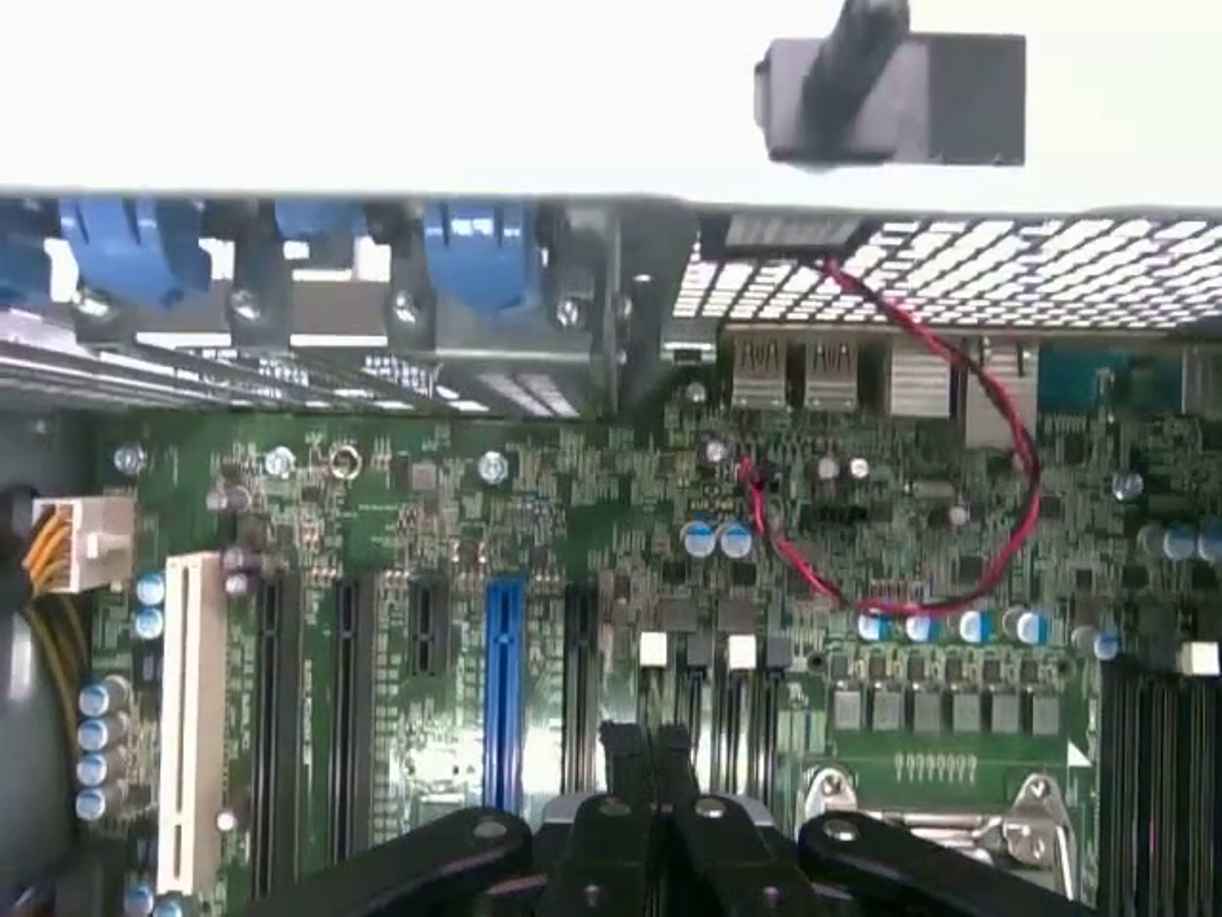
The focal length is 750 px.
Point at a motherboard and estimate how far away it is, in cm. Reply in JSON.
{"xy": [430, 597], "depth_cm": 19.6}
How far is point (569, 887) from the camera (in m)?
0.078
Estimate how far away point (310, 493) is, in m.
0.204
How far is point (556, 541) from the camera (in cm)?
20.4
